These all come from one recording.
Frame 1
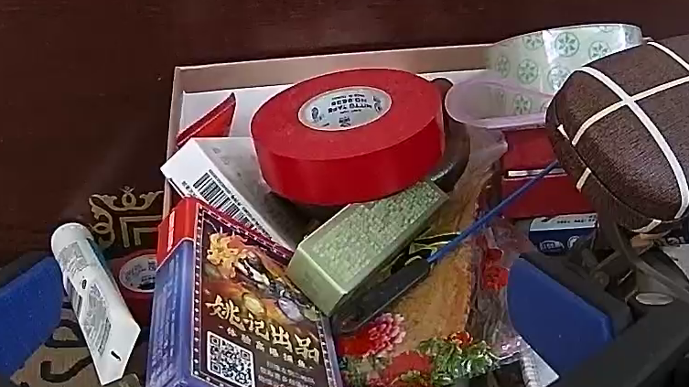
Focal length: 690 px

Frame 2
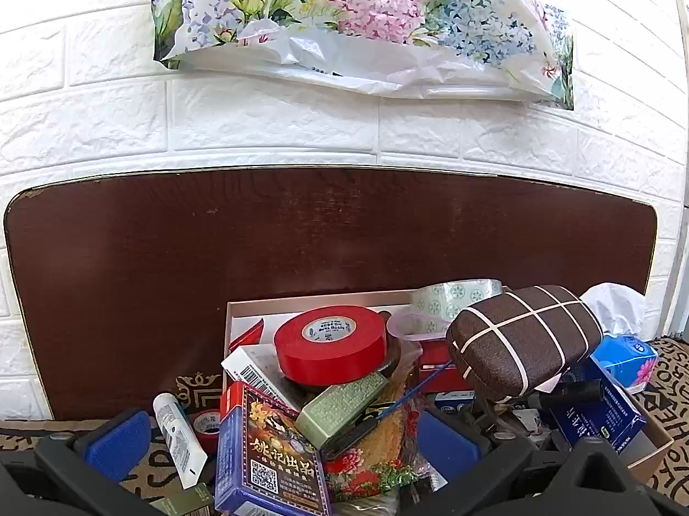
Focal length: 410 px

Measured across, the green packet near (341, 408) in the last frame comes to 2.4 cm.
